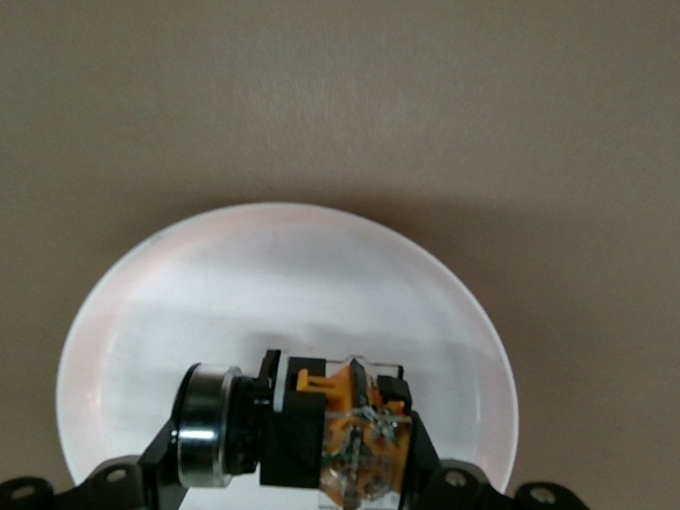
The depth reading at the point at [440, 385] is 0.189 m.
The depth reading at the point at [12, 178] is 0.179 m.
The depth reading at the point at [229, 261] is 0.181 m.
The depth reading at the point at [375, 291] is 0.182 m.
